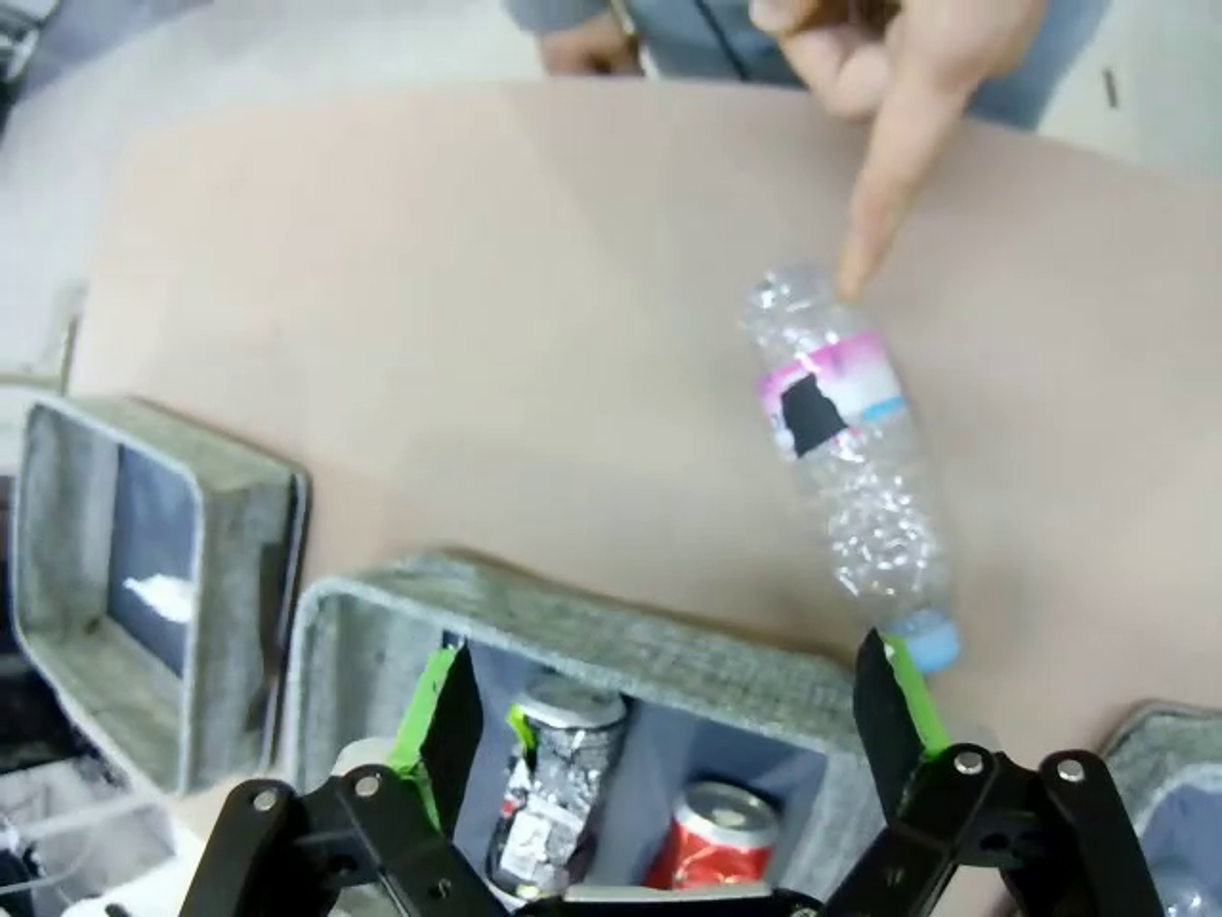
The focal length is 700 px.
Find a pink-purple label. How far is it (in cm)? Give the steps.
Pixel: (856, 375)
Opposite edges: (809, 351), (846, 429)
Span in pixels = √((846 - 809)² + (429 - 351)²) = 86 px
Actual span ≈ 3.1 cm
Depth = focal length × actual span / span in pixels = 700 × 3.1 / 86 = 25.2 cm
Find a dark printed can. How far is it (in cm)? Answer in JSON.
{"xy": [554, 774], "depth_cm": 30.1}
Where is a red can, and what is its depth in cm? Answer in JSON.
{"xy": [718, 833], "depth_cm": 26.5}
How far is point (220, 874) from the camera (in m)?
0.076
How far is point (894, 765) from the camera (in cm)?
10.8
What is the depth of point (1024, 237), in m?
0.265
